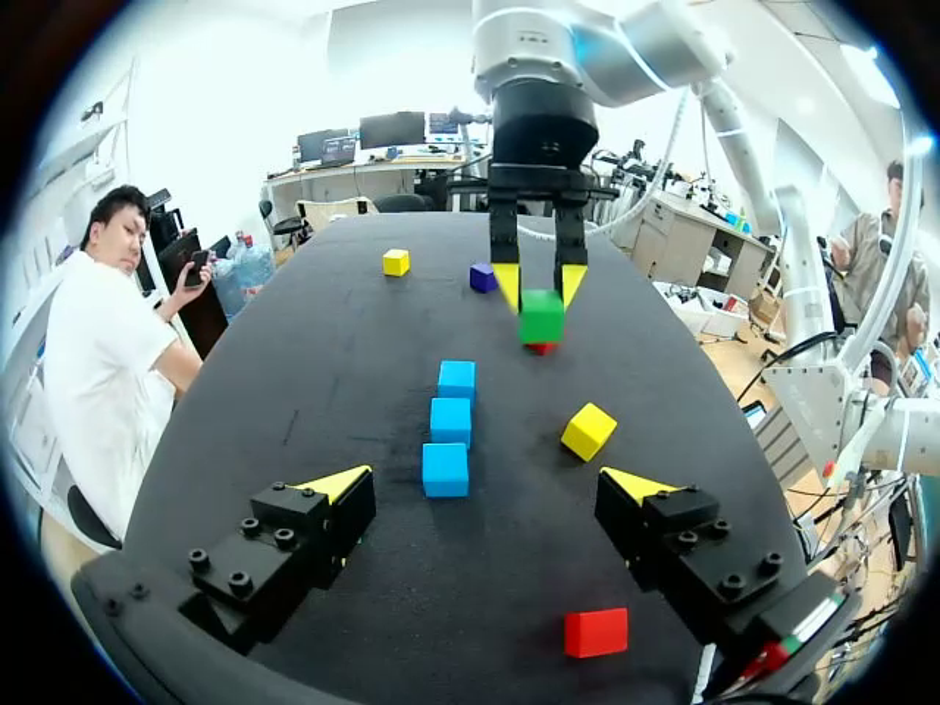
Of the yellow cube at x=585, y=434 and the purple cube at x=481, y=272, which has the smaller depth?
the yellow cube
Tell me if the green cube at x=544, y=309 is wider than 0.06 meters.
nope
